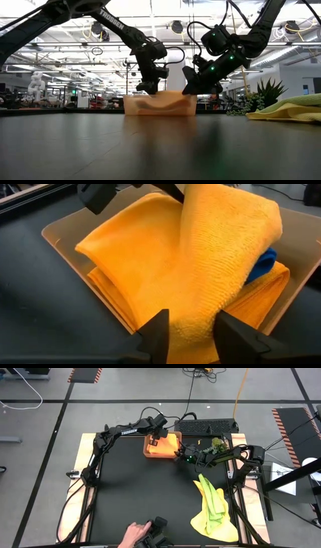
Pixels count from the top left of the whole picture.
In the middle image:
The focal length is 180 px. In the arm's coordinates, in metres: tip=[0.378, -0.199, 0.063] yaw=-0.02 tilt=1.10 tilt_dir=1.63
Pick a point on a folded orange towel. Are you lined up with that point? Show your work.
Folded orange towel: at (122, 256)
Where the gripper would land, going straight down: (190, 315)
Offset right in the image ≈ -0.065 m
Offset up in the image ≈ 0.086 m
Image right, in the arm's axes = (cos(yaw), sin(yaw)) = (cos(-0.02), sin(-0.02)) = (1.000, -0.020)
Image up, in the arm's axes = (-sin(yaw), cos(yaw)) = (0.020, 1.000)
Move = offset right * image right + offset up * image up = -0.065 * (1.000, -0.020) + 0.086 * (0.020, 1.000) = (-0.063, 0.087) m
Goal = tip + move = (0.378, -0.199) + (-0.063, 0.087) = (0.315, -0.112) m
Distance to move = sqrt((-0.063)^2 + 0.087^2) = 0.107 m
Lined up (within 0.02 m)? 0.107 >= 0.02, so no
